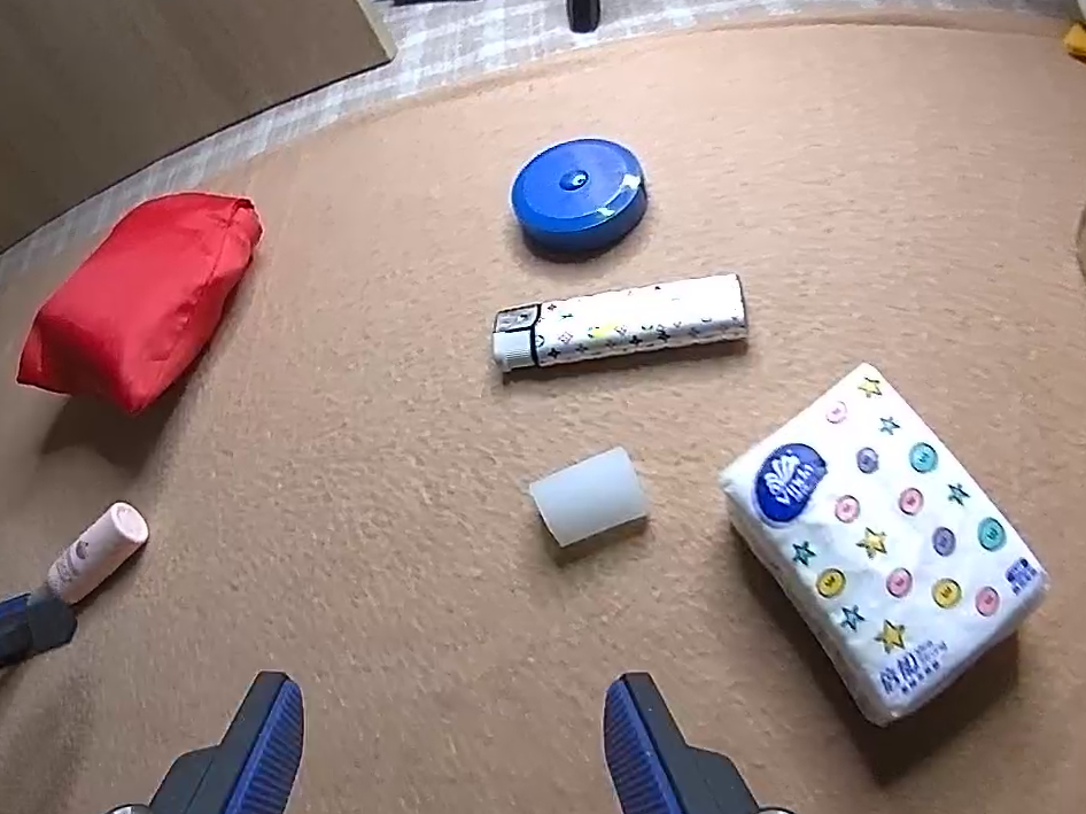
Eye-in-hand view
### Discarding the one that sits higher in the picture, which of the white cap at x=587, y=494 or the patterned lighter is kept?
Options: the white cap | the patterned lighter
the white cap

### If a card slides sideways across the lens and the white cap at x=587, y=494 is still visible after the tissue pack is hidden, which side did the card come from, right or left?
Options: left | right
right

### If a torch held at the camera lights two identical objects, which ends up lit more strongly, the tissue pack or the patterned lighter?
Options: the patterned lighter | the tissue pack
the tissue pack

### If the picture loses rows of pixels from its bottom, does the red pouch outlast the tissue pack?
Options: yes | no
yes

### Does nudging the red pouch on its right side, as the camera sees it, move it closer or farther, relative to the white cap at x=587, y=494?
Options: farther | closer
farther

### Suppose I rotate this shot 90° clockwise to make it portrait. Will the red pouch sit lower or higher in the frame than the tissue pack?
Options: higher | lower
higher

